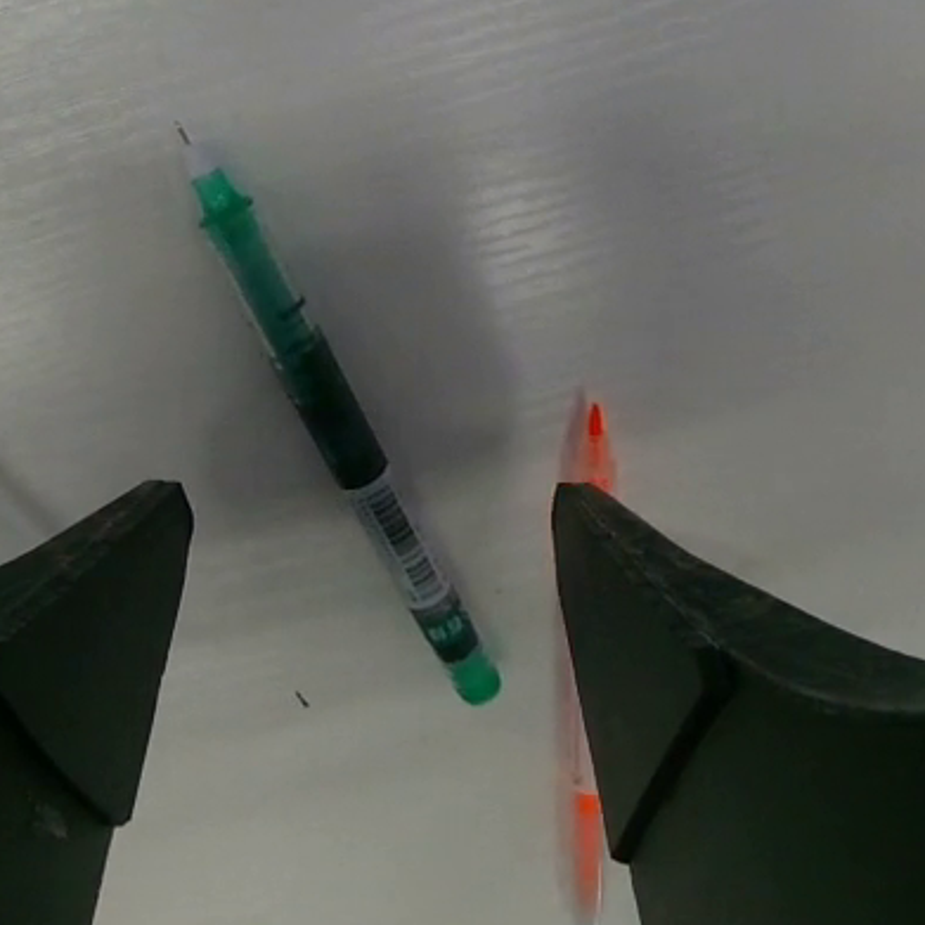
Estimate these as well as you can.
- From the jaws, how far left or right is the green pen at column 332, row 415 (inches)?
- Looks like 0.2 inches left.
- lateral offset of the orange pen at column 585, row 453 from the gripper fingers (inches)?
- For the orange pen at column 585, row 453: 1.6 inches right.
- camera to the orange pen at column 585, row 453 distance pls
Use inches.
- That's 6.8 inches.
